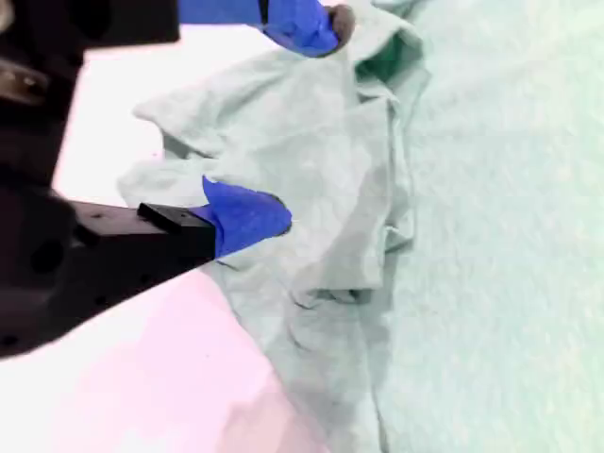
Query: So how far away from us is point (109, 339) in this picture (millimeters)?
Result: The depth is 264 millimeters.
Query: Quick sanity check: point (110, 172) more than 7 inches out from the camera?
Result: Yes
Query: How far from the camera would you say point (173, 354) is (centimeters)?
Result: It's about 22.4 centimeters away.
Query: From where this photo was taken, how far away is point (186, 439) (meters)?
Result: The camera is 0.197 meters from point (186, 439).
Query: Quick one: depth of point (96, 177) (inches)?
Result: The camera is 14.6 inches from point (96, 177).
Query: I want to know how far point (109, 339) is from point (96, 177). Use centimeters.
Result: It comes to 17.7 centimeters.
